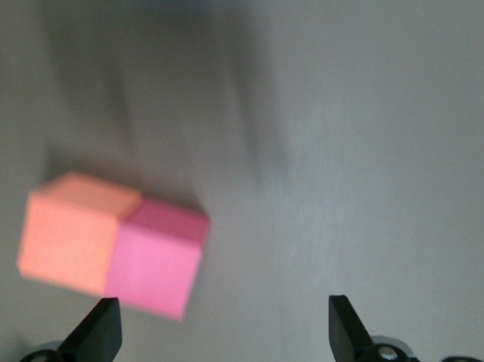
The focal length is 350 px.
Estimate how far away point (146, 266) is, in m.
0.249
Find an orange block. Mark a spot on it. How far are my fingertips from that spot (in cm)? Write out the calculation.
Where the fingertips would meet: pixel (225, 300), depth: about 16.4 cm
Orange block: pixel (75, 213), depth: about 24.3 cm
Ahead = object depth - fingertip depth = 24.3 - 16.4 = 7.9 cm
Right of the fingertips: about -10.9 cm
Down from the fingertips: about -3.1 cm
Total distance = sqrt(ahead^2 + right^2 + down^2) = sqrt(7.9^2 + (-10.9)^2 + (-3.1)^2) = 13.8 cm
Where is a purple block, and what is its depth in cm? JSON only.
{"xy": [162, 236], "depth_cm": 25.1}
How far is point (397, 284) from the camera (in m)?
0.314
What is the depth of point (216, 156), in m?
0.290
